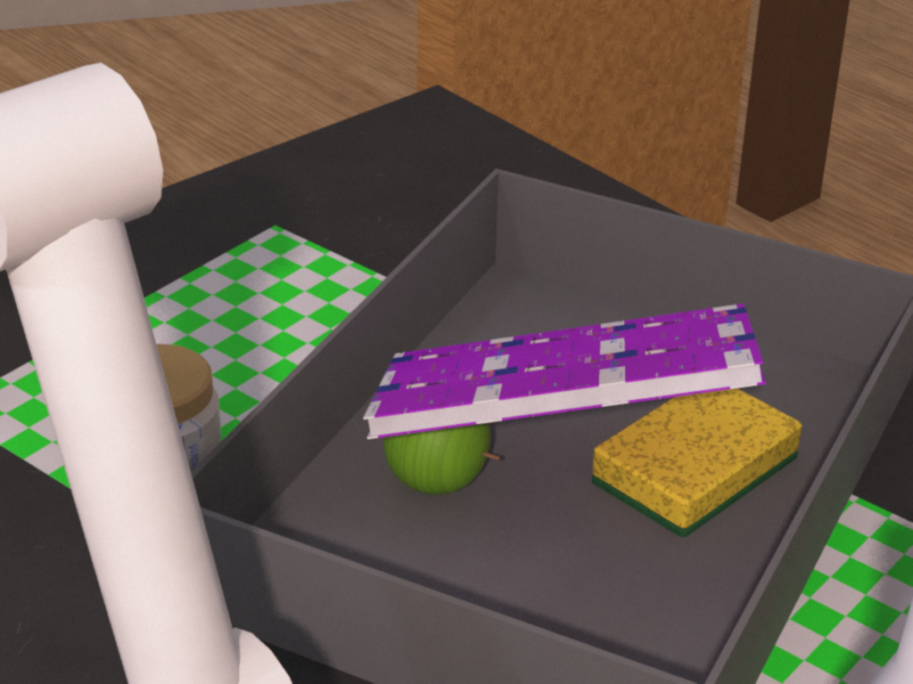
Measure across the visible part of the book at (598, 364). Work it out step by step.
Real size ≈ 20.8 cm
Opposite edges: (373, 396), (756, 343)
Apparent size = sqrt((756 - 373)^2 + (396 - 343)^2) = 387 px
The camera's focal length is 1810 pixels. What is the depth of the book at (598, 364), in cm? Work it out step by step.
Distance from the camera = focal length * real size / apparent size = 1810 * 20.8 / 387 = 97.3 cm
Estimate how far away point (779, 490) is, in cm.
106.5
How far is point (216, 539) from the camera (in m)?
0.933
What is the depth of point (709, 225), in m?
1.175
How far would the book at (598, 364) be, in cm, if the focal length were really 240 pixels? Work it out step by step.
Distance from the camera = focal length * real size / apparent size = 240 * 20.8 / 387 = 12.9 cm
